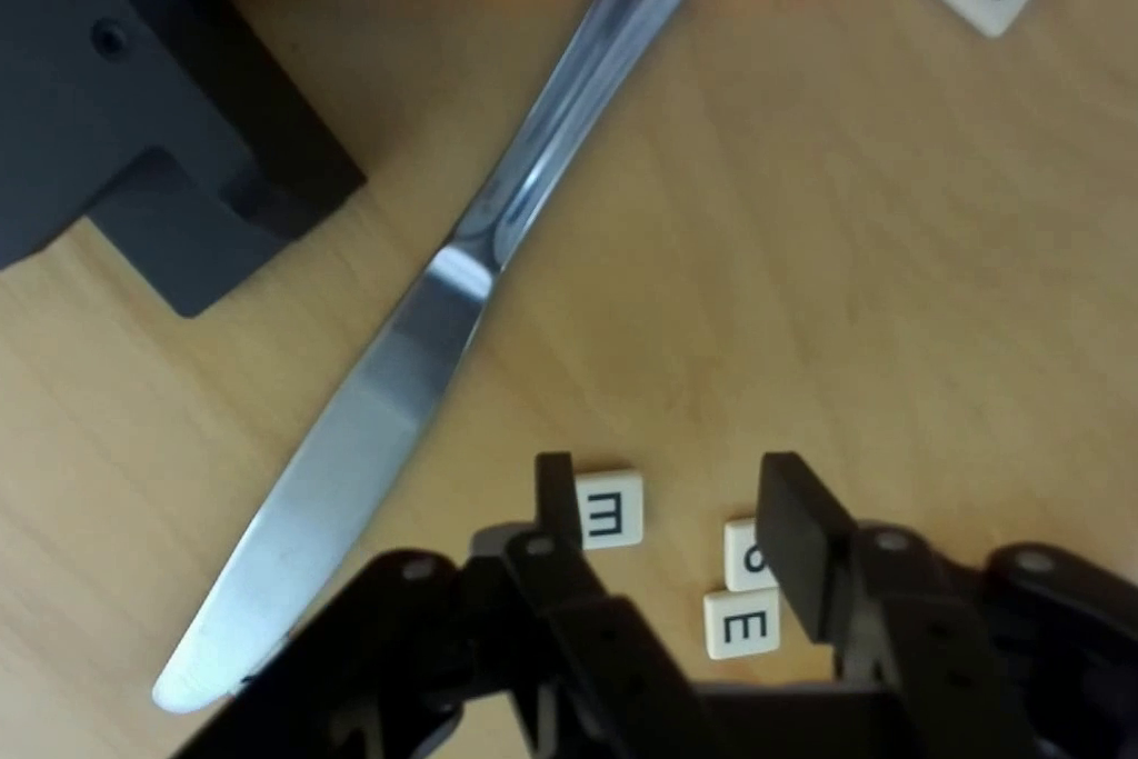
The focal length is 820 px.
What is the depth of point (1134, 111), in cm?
17.0
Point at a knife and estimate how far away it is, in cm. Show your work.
Pixel: (339, 473)
Endpoints: (381, 328), (453, 374)
Apparent span = sqrt((453 - 381)**2 + (374 - 328)**2) = 85 px
True span ~ 1.8 cm
Depth = focal length * true span / apparent span = 820 * 1.8 / 85 = 17.4 cm
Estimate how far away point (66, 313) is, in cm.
16.8
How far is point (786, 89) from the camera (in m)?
0.163
